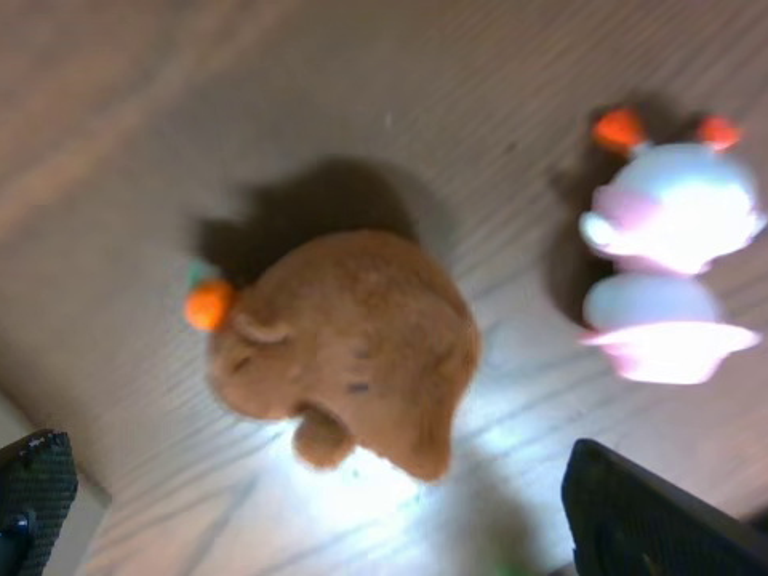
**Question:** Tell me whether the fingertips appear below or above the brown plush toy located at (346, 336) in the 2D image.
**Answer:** below

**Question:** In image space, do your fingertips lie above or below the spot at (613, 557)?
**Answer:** above

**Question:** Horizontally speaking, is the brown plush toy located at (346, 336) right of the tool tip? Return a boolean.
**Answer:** true

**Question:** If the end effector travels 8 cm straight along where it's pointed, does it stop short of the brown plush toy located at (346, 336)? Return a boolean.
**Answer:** true

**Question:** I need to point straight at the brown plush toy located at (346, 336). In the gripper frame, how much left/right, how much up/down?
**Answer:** 1.2 cm to the right, then 2.8 cm down

